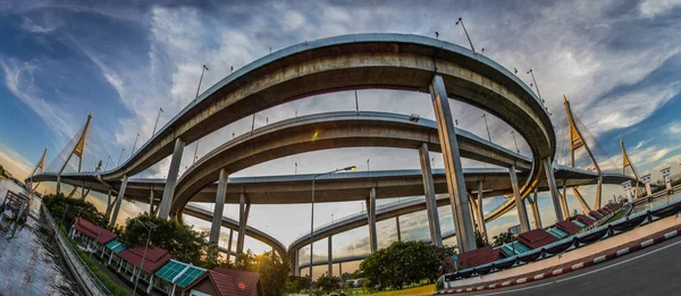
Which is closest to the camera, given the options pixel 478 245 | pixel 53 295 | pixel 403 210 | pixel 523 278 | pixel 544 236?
pixel 523 278

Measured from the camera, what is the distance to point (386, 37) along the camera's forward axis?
27.8 m

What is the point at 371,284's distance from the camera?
3084 centimetres

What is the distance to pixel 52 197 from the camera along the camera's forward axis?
45000 mm

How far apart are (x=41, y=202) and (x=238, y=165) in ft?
120

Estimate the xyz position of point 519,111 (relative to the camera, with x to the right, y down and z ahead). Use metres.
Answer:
(19.52, -3.97, 35.44)

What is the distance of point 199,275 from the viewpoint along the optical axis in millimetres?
23531

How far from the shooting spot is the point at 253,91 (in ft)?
102

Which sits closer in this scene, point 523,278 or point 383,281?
point 523,278

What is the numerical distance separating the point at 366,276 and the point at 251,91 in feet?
68.5

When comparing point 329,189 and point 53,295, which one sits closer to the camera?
point 53,295

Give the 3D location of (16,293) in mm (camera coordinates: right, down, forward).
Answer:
(-13921, 6241, 13945)

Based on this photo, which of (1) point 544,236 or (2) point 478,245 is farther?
(2) point 478,245

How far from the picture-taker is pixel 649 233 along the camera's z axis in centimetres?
1100

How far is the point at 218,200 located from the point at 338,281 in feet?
84.2

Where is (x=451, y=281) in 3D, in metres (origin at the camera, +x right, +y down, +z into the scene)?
(5.86, 7.10, 17.20)

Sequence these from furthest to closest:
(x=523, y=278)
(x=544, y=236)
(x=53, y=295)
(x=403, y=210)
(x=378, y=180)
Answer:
(x=403, y=210) → (x=378, y=180) → (x=544, y=236) → (x=53, y=295) → (x=523, y=278)

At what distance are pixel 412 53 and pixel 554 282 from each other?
23.8 meters

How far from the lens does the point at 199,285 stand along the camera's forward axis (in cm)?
2180

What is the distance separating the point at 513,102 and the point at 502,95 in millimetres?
2395

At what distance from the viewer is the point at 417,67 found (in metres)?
29.4

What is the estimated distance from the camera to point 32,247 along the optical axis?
2300cm

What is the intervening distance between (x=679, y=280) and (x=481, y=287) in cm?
864
